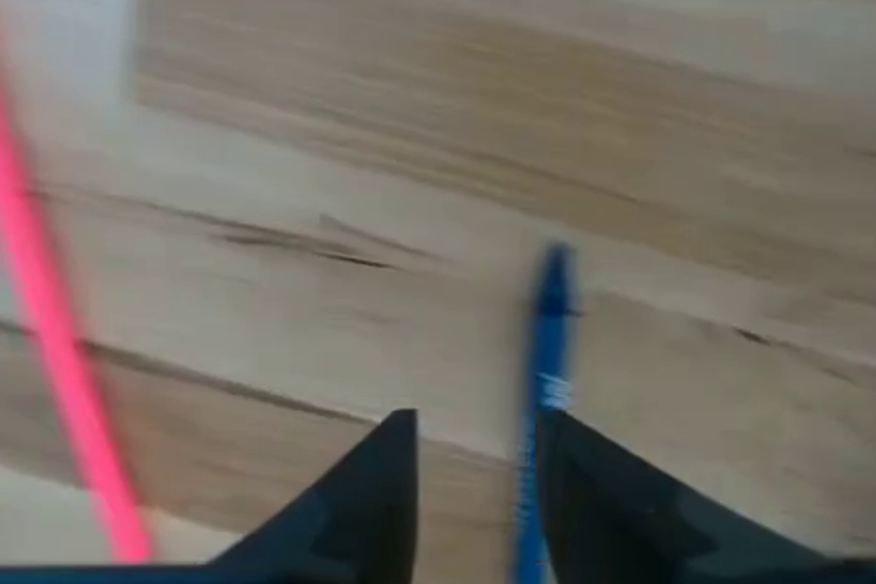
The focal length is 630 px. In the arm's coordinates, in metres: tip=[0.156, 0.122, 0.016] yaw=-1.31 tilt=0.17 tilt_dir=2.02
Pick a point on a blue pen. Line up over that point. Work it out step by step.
Blue pen: pixel (547, 345)
Where the gripper would land: (496, 357)
Gap right in the picture ≈ 0.010 m
Gap up in the picture ≈ 0.003 m
Picture right, in the arm's axes = (cos(yaw), sin(yaw)) = (cos(-1.31), sin(-1.31)) = (0.258, -0.966)
Picture up, in the arm's axes = (-sin(yaw), cos(yaw)) = (0.966, 0.258)
Move = gap right * picture right + gap up * picture up = 0.010 * (0.258, -0.966) + 0.003 * (0.966, 0.258) = (0.005, -0.009) m
Target = tip + move = (0.156, 0.122) + (0.005, -0.009) = (0.161, 0.113) m
Length of the move = sqrt(0.005^2 + (-0.009)^2) = 0.010 m
Lined up to begin with (within 0.02 m)? 0.010 < 0.02, so yes
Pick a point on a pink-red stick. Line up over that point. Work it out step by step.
Pink-red stick: pixel (29, 286)
Where the gripper would land: (496, 357)
Gap right in the picture ≈ -0.108 m
Gap up in the picture ≈ 0.012 m
Picture right, in the arm's axes = (cos(yaw), sin(yaw)) = (cos(-1.31), sin(-1.31)) = (0.258, -0.966)
Picture up, in the arm's axes = (-sin(yaw), cos(yaw)) = (0.966, 0.258)
Move = gap right * picture right + gap up * picture up = -0.108 * (0.258, -0.966) + 0.012 * (0.966, 0.258) = (-0.016, 0.107) m
Target = tip + move = (0.156, 0.122) + (-0.016, 0.107) = (0.140, 0.229) m
Length of the move = sqrt((-0.016)^2 + 0.107^2) = 0.108 m
Lined up to begin with (within 0.02 m)? 0.108 >= 0.02, so no
